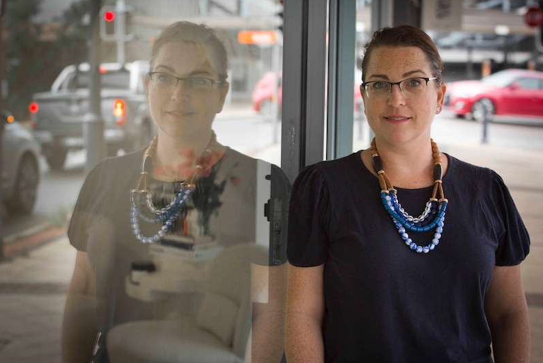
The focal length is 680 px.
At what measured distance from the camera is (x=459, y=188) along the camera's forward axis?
171 cm

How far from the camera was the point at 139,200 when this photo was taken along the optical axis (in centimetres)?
174

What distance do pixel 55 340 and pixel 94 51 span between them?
0.75 metres

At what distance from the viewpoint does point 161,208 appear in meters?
1.77

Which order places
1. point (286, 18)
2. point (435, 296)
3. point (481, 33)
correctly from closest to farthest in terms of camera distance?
point (435, 296) → point (286, 18) → point (481, 33)

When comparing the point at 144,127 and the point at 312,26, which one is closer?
the point at 144,127

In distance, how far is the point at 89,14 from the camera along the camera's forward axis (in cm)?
166

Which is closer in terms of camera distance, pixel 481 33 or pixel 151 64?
pixel 151 64

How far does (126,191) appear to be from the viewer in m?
1.73

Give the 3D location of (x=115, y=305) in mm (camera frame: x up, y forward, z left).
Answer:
(-319, 1770, 404)

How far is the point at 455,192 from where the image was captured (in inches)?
67.1

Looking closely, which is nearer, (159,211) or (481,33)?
(159,211)

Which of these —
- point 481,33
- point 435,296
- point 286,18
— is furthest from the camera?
point 481,33

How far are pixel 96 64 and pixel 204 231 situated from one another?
514mm

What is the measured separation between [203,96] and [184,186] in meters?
0.24

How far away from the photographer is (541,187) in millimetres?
9953

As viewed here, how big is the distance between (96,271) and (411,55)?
961 mm

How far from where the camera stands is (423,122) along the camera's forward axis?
1703 mm

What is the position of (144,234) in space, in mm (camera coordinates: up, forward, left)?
(-135, 1746, 324)

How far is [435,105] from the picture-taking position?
1745 mm

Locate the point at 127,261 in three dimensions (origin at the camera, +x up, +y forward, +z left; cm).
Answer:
(-21, 175, 37)

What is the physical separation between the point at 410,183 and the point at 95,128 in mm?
814

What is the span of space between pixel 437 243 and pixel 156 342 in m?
0.78
